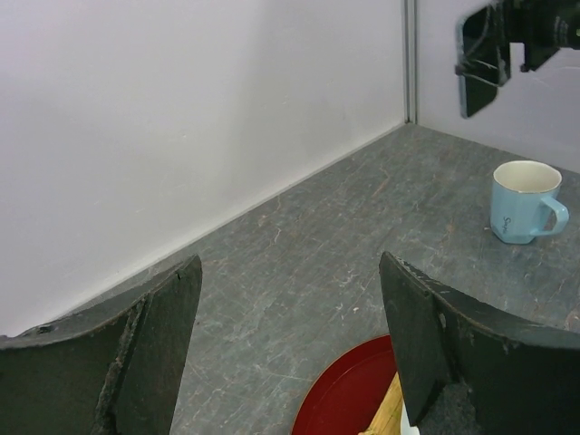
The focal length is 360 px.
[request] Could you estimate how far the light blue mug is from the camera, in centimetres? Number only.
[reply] 52.1
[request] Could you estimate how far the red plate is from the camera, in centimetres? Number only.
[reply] 41.8
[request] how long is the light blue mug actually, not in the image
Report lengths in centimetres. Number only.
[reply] 12.2
